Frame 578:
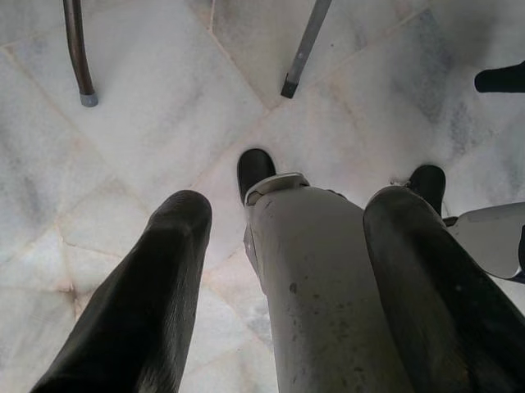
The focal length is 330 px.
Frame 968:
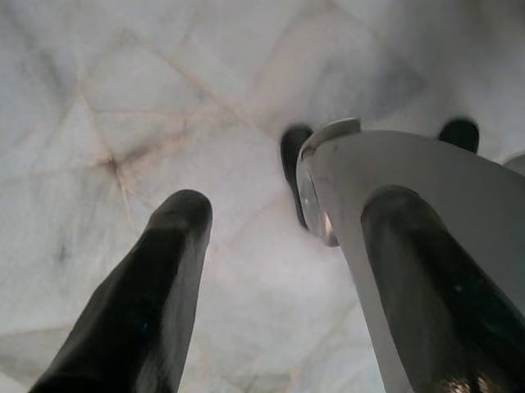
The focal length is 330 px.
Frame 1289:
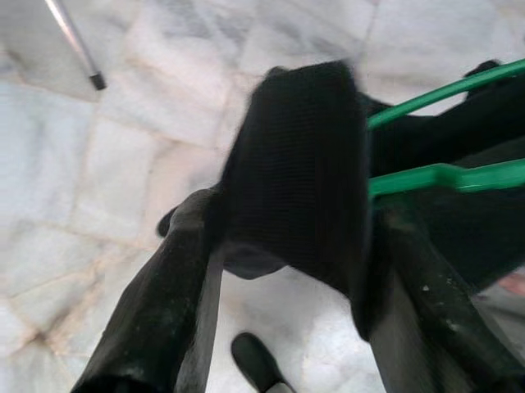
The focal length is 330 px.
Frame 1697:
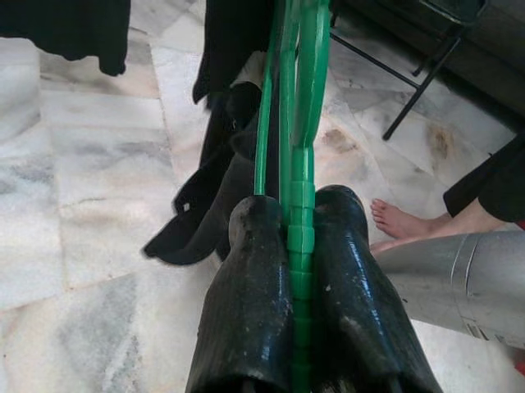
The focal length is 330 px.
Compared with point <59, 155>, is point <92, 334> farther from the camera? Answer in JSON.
{"result": false}
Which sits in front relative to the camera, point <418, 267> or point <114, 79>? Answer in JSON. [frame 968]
{"result": "point <418, 267>"}
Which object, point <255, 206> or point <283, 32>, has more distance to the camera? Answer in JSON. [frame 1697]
{"result": "point <283, 32>"}
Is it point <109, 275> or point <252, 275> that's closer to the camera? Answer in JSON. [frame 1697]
{"result": "point <252, 275>"}
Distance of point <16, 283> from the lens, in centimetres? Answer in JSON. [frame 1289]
{"result_cm": 64.0}
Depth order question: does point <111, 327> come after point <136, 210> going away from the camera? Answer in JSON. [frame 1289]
{"result": false}
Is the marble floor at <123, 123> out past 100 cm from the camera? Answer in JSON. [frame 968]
{"result": false}
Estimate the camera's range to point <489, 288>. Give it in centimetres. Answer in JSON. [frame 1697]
{"result_cm": 26.7}
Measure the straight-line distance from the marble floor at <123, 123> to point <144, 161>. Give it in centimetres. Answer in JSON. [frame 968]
{"result_cm": 7.6}
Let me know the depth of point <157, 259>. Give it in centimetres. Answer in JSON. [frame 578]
{"result_cm": 6.6}
